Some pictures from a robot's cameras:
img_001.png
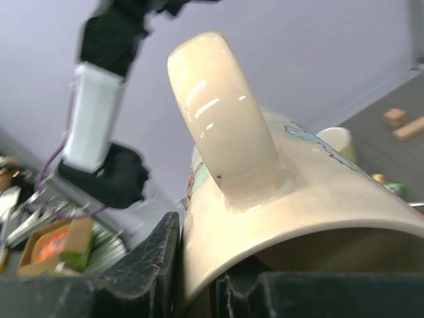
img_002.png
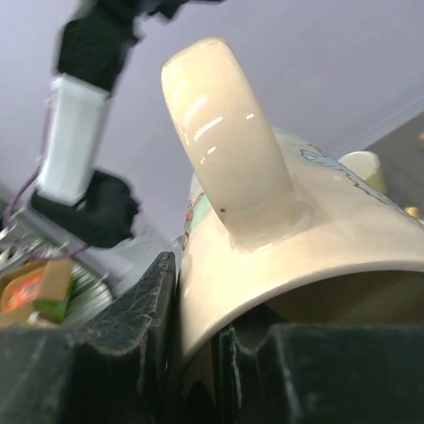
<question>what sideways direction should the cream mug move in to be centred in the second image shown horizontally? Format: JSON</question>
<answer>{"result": "left"}</answer>
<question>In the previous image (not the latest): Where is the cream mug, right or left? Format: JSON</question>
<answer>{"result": "right"}</answer>
